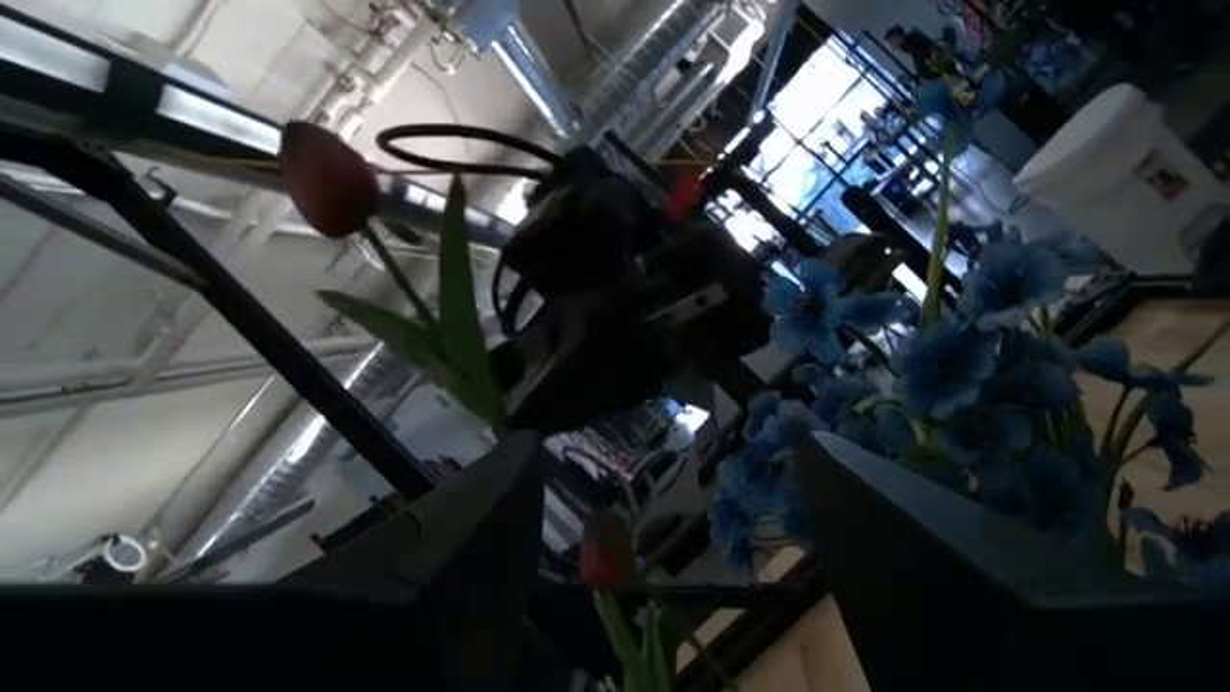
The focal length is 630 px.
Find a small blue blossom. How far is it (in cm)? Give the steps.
Position in the image: (946, 362)
Opposite edges: (937, 418), (953, 323)
Apparent span = sqrt((953 - 937)**2 + (418 - 323)**2) = 96 px
True span ~ 3.3 cm
Depth = focal length * true span / apparent span = 630 * 3.3 / 96 = 21.7 cm
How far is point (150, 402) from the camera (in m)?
3.377
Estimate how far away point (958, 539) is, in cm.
6.8
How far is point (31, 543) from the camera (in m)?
3.312
